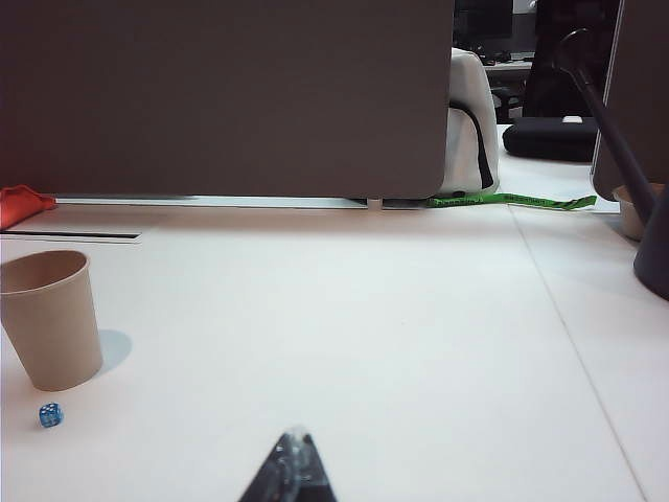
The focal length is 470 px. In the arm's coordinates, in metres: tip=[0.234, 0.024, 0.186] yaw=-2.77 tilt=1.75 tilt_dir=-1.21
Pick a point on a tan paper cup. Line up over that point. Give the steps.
Tan paper cup: pixel (49, 324)
Going straight down, the gripper lands: below the picture
Error right in the picture ≈ -0.211 m
Error up in the picture ≈ 0.223 m
Picture right, in the arm's axes = (cos(yaw), sin(yaw)) = (cos(-2.77), sin(-2.77)) = (-0.932, -0.363)
Picture up, in the arm's axes = (-sin(yaw), cos(yaw)) = (0.363, -0.932)
Move = error right * picture right + error up * picture up = -0.211 * (-0.932, -0.363) + 0.223 * (0.363, -0.932) = (0.278, -0.131) m
Goal = tip + move = (0.234, 0.024) + (0.278, -0.131) = (0.512, -0.107) m
Distance to move = sqrt(0.278^2 + (-0.131)^2) = 0.307 m
Already lined up (within 0.02 m)? 0.307 >= 0.02, so no
